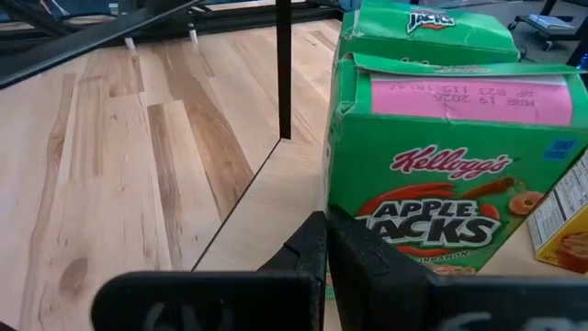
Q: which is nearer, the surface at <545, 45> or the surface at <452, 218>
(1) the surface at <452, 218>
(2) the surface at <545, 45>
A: (1) the surface at <452, 218>
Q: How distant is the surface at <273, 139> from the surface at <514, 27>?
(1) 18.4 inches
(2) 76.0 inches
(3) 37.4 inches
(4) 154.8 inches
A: (4) 154.8 inches
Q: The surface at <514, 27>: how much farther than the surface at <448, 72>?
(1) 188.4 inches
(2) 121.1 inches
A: (2) 121.1 inches
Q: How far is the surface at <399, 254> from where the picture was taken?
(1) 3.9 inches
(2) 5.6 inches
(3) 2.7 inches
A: (3) 2.7 inches
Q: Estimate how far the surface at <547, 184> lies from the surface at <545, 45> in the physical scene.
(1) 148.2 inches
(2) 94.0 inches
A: (1) 148.2 inches
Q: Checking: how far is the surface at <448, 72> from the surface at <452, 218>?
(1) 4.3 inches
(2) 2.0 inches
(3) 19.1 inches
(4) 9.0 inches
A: (2) 2.0 inches
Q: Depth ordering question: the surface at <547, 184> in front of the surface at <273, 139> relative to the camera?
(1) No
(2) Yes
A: (2) Yes
